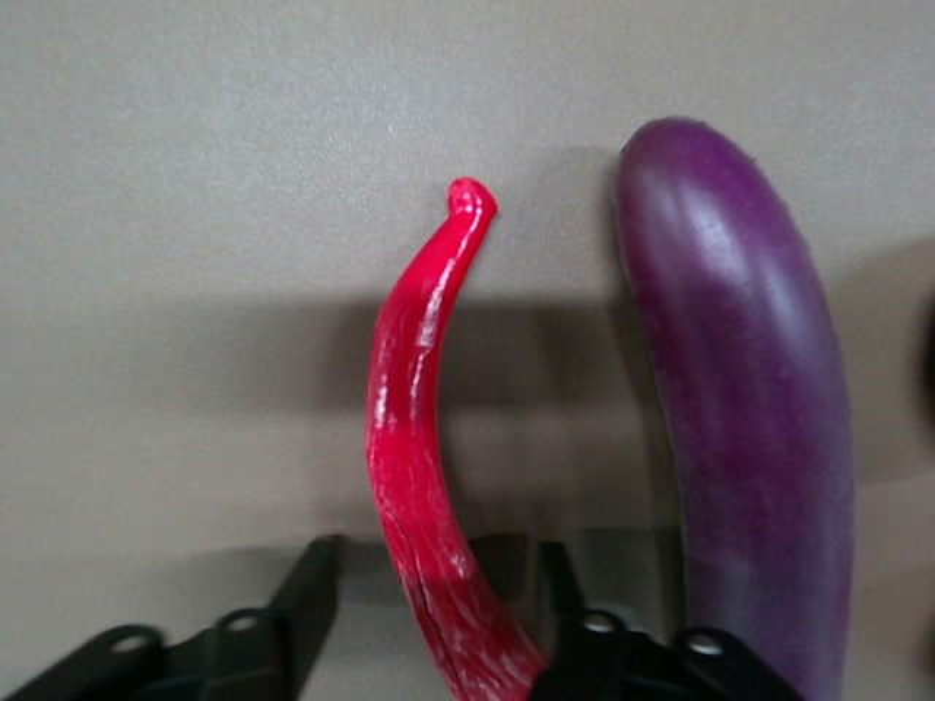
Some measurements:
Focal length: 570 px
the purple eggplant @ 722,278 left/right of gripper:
Right
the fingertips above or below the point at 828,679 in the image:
Above
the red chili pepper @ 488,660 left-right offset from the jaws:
15 mm right
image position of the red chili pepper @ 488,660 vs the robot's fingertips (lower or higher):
Lower
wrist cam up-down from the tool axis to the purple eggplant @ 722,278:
82 mm up
